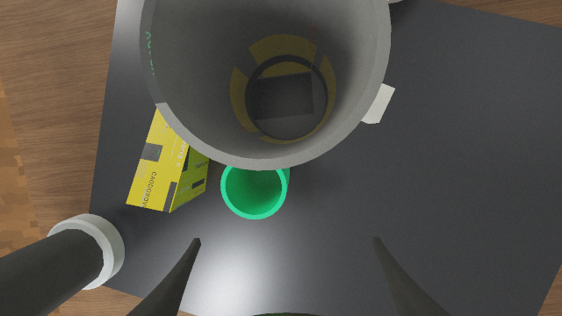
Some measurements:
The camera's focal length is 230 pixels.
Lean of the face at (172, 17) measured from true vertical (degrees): 0
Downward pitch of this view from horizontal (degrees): 81
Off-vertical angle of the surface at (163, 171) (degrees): 71
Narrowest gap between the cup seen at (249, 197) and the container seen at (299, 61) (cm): 0.5
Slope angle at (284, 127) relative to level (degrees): 0
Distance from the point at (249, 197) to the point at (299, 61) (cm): 14.3
